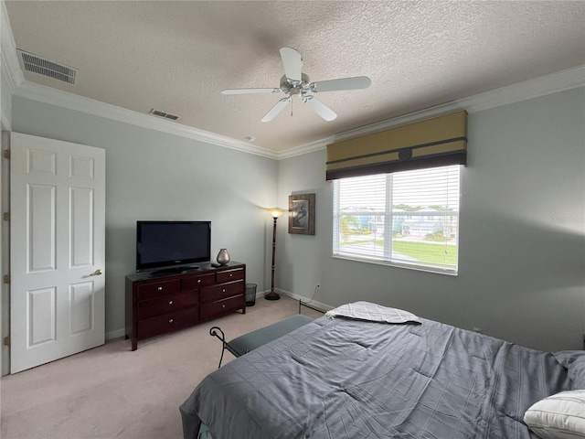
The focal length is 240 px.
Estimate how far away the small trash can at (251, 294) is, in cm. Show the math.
Opposite edges: (251, 283), (250, 306)
Physical span ≈ 39.4 cm
Apparent span = sqrt((251 - 250)^2 + (306 - 283)^2) = 23 px
Distance from the camera = focal length * physical span / apparent span = 240 * 39.4 / 23 = 411.1 cm
